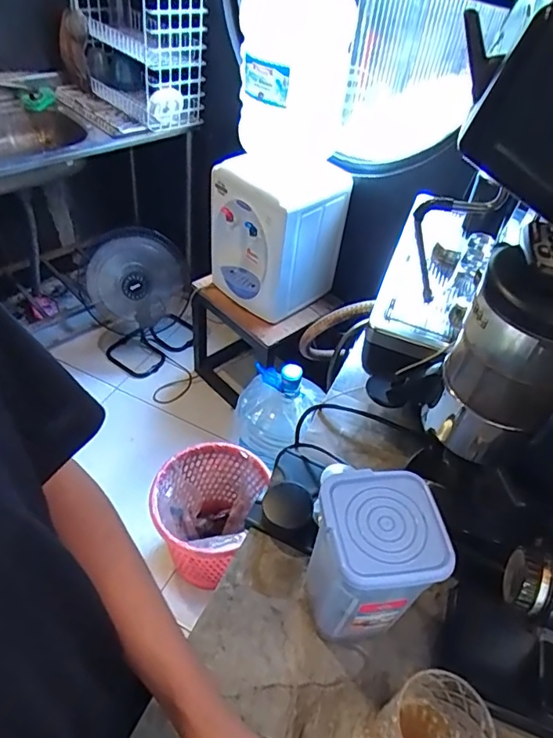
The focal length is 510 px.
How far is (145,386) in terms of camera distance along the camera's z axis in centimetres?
194.6

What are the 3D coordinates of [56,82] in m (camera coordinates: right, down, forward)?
(-0.762, -0.990, 1.754)

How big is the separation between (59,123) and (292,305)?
1.053m

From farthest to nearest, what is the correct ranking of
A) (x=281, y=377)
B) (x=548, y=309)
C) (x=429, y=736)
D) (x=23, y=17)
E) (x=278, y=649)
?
(x=23, y=17), (x=281, y=377), (x=278, y=649), (x=429, y=736), (x=548, y=309)

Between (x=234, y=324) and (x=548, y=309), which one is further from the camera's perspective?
(x=234, y=324)

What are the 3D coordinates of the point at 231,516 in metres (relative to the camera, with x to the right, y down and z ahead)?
(-0.130, 0.425, 1.461)

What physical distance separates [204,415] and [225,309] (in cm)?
44.8

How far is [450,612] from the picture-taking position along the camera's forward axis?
58.6cm

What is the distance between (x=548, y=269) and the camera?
40.7cm

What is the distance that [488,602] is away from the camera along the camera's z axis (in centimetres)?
57.3

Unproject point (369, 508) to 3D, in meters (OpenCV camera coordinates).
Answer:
(0.084, 0.127, 0.460)

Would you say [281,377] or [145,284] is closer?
[281,377]

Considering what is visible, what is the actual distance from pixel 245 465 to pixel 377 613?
97.9 cm

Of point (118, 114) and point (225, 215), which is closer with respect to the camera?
point (225, 215)

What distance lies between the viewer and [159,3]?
1.391 meters

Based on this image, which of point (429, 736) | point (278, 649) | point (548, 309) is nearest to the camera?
point (548, 309)

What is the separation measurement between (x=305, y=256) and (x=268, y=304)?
18.6 centimetres

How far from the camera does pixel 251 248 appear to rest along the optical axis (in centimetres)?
149.2

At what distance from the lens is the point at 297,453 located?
0.726m

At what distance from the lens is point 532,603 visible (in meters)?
0.423

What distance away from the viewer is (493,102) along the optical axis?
591 millimetres

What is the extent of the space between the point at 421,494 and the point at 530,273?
216 millimetres

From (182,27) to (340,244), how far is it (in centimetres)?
77.6
